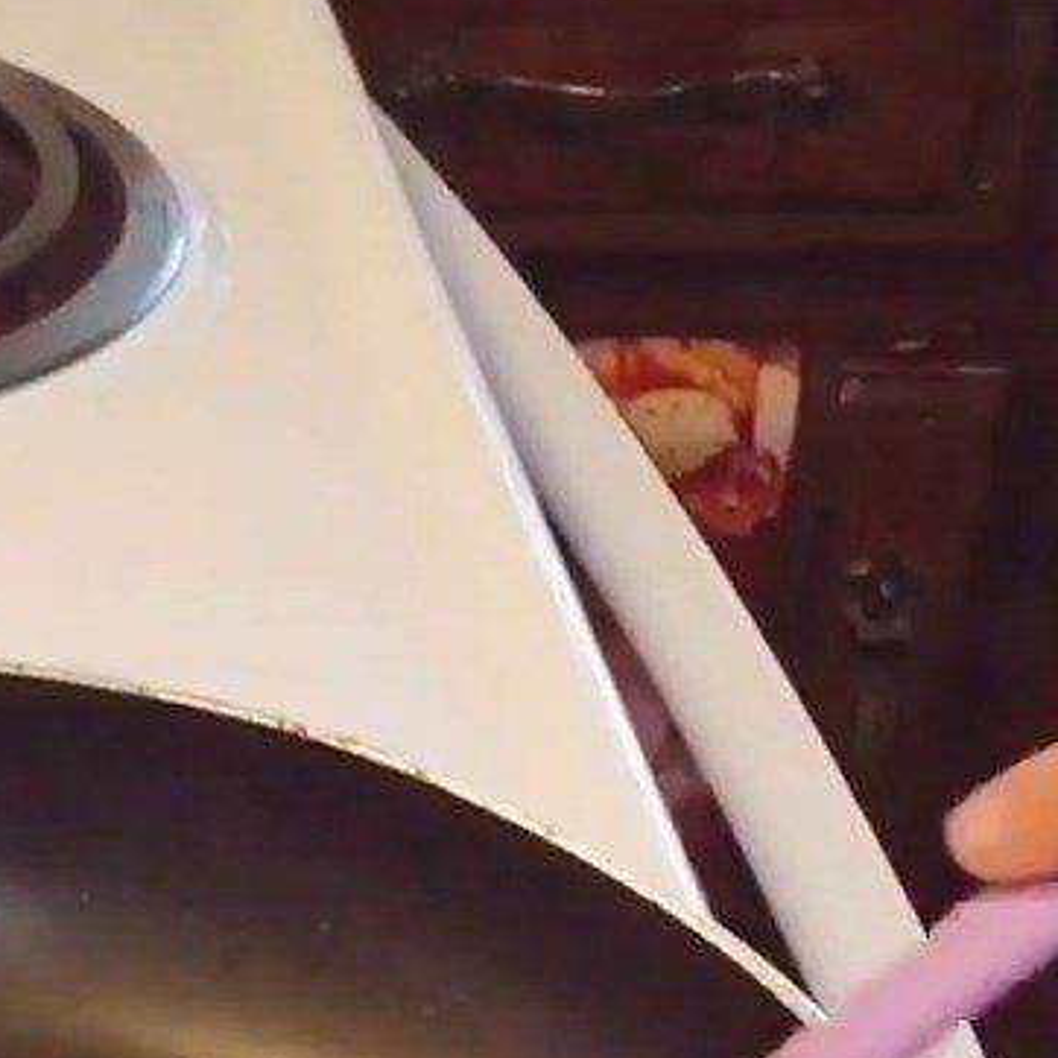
How long is the metal drawer handle at (623, 103) please, in feet? Format: JSON
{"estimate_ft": 0.4}
